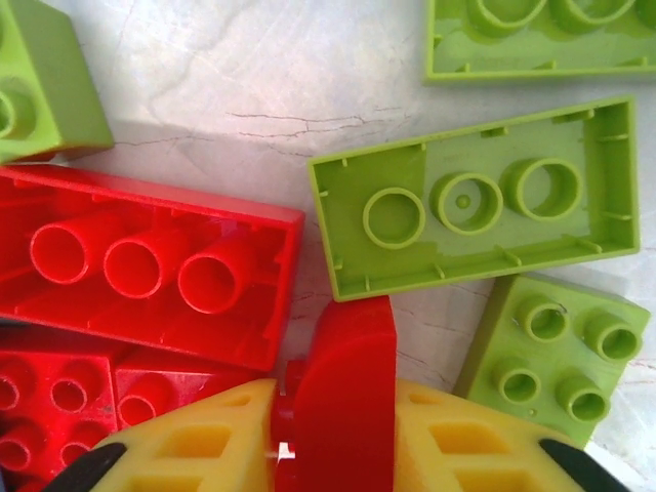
**How far from the camera would you say the surface at (642,142) is?
[A] 3.5 in
[B] 1.8 in**
A

**How far back from the lens is the surface at (622,365)?
[A] 1.0 in
[B] 2.3 in
[C] 3.6 in
[D] 1.5 in**
C

**For the log: distance between the surface at (622,365) and the surface at (294,98)?
[A] 2.0 in
[B] 3.8 in**
B

**does the surface at (390,468) sit closer to the lens than the surface at (425,296) does
[A] Yes
[B] No**
A

**Can you tell how far the surface at (654,129) is from the camera?
[A] 3.5 in
[B] 1.2 in
[C] 2.0 in**
A

